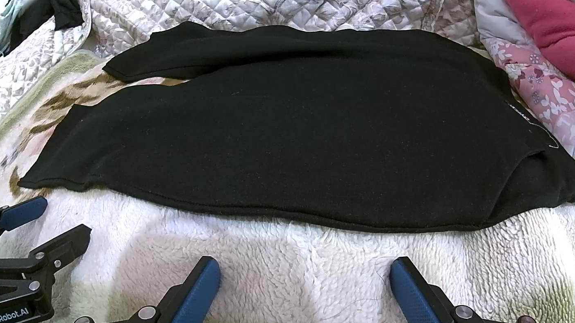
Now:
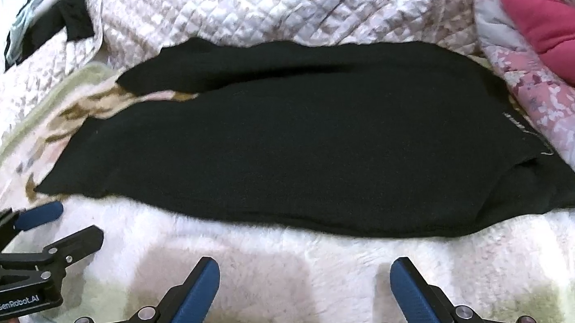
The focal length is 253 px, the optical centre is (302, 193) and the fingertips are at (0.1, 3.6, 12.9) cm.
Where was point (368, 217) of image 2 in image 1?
[369, 217]
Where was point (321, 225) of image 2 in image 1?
[328, 220]
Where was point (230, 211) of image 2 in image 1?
[226, 204]
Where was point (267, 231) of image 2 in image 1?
[267, 227]
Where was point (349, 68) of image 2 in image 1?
[347, 55]
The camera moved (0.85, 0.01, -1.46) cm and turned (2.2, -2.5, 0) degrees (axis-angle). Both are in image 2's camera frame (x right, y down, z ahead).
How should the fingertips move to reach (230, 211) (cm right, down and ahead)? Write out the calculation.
Same point in image 1: (226, 204)
Lens distortion: small
Without the rotation = (226, 204) rotated by (-2.2, 2.5, 0) degrees = (238, 214)
Shift in x = 238 − 230 = 8 px, too small to triangulate
Estimated depth ≈ 14.0 cm
Right of the camera = (x − centre x) × depth ÷ focal length = (230 − 302) × 14.0 ÷ 253 = -4.0 cm
Down from the camera = (y − centre y) × depth ÷ focal length = (211 − 193) × 14.0 ÷ 253 = 1.0 cm
Offset = (right, down, depth) − fingertips = (-4.0, 1.0, 14.0) − (0.1, 3.6, 12.9) = (-4.1, -2.6, 1.1) cm
Would the fingertips close on that exact spot? no
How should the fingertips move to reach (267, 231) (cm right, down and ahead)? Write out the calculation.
Same point in image 1: (267, 227)
Lens distortion: too large to triangulate
Estimated depth ≈ 13.8 cm
Right of the camera = (x − centre x) × depth ÷ focal length = (267 − 302) × 13.8 ÷ 253 = -1.9 cm
Down from the camera = (y − centre y) × depth ÷ focal length = (231 − 193) × 13.8 ÷ 253 = 2.1 cm
Offset = (right, down, depth) − fingertips = (-1.9, 2.1, 13.8) − (0.1, 3.6, 12.9) = (-2.0, -1.5, 0.9) cm
Would the fingertips close on that exact spot? maybe
